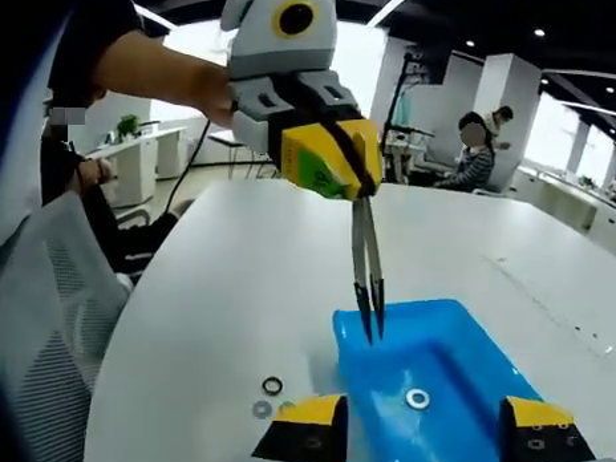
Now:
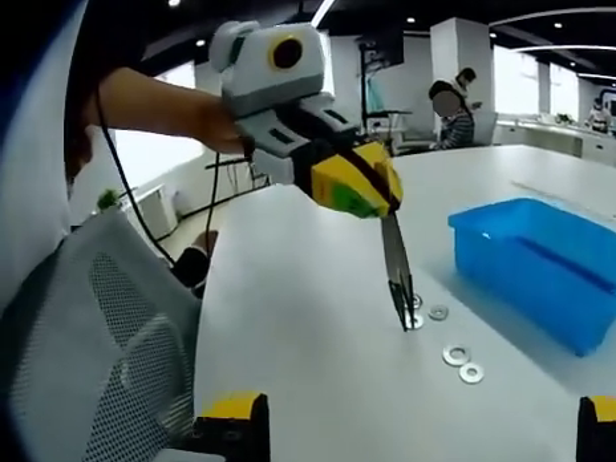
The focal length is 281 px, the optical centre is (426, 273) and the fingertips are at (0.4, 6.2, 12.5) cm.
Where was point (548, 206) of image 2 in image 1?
[474, 320]
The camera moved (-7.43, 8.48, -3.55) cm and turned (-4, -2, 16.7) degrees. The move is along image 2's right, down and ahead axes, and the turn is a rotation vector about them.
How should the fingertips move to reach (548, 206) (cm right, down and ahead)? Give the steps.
In image 1: (474, 320)
Lens distortion: too large to triangulate
Estimated depth ≈ 28.2 cm
Right of the camera ≈ 13.5 cm
Down from the camera ≈ -7.4 cm
Offset = (right, down, depth) - fingertips = (13.5, -7.4, 28.2) - (0.4, 6.2, 12.5) = (13.1, -13.6, 15.7) cm
Between the fingers? no
